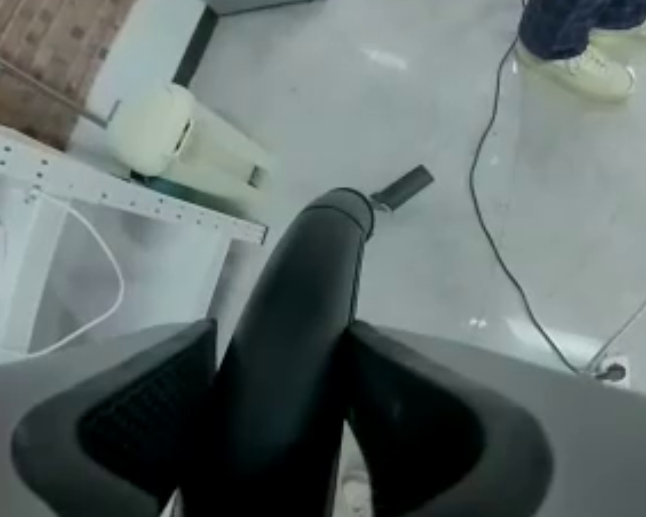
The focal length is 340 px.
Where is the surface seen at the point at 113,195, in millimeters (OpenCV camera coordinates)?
(-371, -96, 545)

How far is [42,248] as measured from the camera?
0.466 m

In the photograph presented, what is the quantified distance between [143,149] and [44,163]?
10.25 inches

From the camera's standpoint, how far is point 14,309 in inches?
18.02

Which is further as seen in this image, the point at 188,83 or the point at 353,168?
the point at 188,83

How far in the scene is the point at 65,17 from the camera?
0.748 metres

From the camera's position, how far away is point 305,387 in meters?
0.110

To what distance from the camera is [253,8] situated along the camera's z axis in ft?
3.588

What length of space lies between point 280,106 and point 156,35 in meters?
0.602

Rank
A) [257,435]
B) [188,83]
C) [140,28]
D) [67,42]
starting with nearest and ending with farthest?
[257,435]
[67,42]
[140,28]
[188,83]

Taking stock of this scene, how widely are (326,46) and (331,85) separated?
0.517 ft

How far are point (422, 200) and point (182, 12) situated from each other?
3.832 feet

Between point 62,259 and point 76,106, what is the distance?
612 mm

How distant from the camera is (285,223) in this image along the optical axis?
0.971 m

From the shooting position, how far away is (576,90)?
668mm

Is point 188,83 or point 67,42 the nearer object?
point 67,42

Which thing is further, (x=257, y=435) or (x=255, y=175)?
(x=255, y=175)

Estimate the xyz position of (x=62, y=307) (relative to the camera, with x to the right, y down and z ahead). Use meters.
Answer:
(-0.928, 0.231, 1.099)

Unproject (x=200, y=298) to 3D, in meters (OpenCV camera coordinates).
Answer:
(-0.306, 0.110, 0.866)

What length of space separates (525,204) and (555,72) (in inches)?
13.40

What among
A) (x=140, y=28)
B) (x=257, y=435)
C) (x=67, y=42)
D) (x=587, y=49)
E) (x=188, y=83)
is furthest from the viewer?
(x=188, y=83)

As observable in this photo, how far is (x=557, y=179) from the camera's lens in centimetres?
69.0

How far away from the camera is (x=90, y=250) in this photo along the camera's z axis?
1.059m
